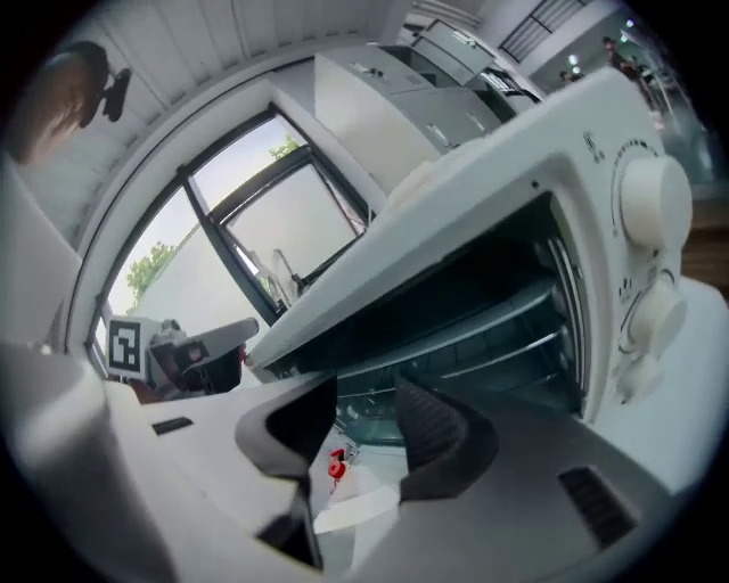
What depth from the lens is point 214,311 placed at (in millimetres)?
940

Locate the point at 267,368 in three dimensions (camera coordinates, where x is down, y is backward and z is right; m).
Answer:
(0.105, -0.197, -0.128)

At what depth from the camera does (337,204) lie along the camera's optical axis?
1.29 m

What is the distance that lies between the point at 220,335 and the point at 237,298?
104.1 centimetres

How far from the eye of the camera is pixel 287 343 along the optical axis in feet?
0.44

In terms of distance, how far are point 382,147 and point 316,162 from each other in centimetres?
68.7

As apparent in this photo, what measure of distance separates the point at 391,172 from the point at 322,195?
72.9 cm

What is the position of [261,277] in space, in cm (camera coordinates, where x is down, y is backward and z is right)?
(-7.8, -111.4, -72.9)

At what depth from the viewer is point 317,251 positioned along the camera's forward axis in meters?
1.32

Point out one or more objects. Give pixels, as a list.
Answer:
- baking tray [460,329]
- wire rack [501,349]

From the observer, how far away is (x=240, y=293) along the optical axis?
38.29 inches

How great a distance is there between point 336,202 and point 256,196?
0.60m

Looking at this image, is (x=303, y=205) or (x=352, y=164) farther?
(x=303, y=205)

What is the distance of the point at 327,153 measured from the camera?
37.95 inches

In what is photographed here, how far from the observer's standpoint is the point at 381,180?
2.557 ft

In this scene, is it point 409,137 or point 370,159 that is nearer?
point 409,137

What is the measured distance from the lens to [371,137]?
23.36 inches

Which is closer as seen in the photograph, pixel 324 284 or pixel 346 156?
pixel 324 284
